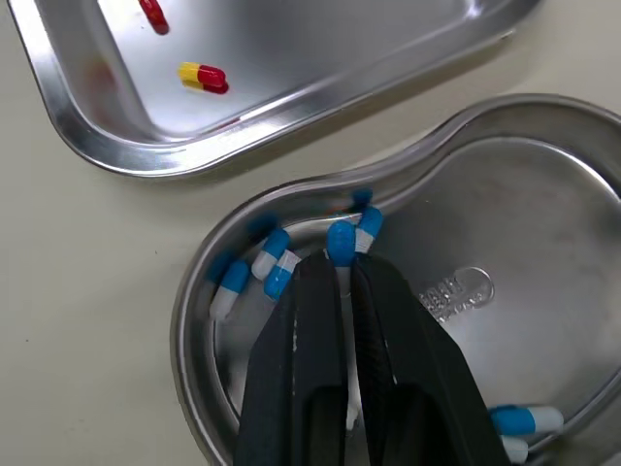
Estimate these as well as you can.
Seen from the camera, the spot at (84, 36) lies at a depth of 6 in.
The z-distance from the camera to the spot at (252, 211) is 5 in.
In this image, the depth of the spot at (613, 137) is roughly 6 in.
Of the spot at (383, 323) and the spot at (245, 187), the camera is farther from the spot at (245, 187).
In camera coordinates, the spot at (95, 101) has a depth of 6 in.
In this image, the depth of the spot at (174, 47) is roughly 7 in.
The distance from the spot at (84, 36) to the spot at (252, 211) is 5 in.
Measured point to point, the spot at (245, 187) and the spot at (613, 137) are 6 in apart.
